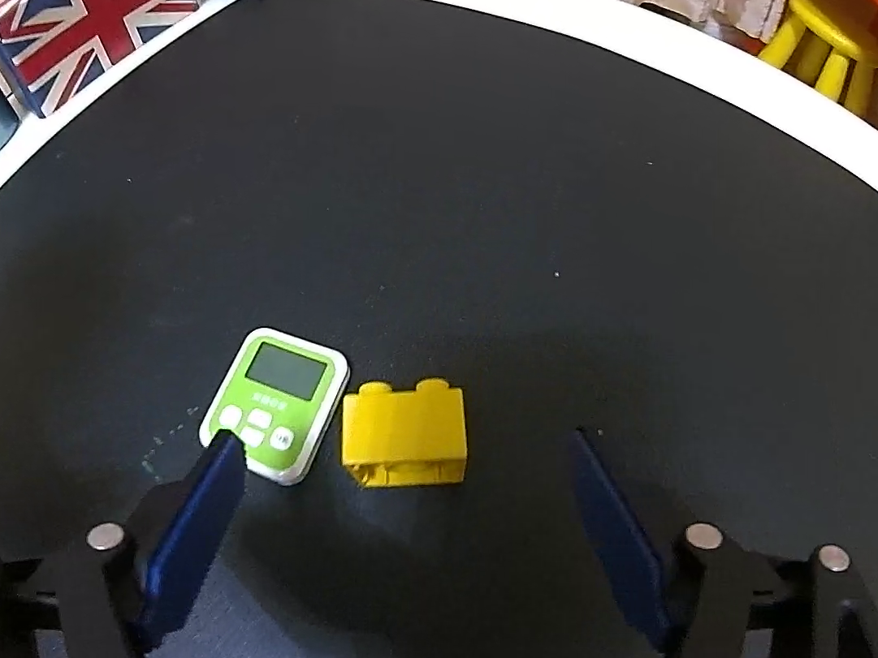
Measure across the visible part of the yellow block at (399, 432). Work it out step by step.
True size ≈ 3.1 cm
Opposite edges: (342, 435), (465, 430)
Size in the image = sqrt((465 - 342)^2 + (435 - 430)^2) = 123 px
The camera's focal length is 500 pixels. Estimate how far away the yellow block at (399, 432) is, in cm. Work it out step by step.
Distance = focal length * true size / size in the image = 500 * 3.1 / 123 = 12.6 cm
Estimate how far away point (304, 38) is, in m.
0.293
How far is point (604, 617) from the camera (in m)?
0.119
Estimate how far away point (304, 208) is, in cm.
21.0
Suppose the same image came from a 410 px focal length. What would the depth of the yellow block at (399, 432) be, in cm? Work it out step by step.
Distance = focal length * true size / size in the image = 410 * 3.1 / 123 = 10.3 cm
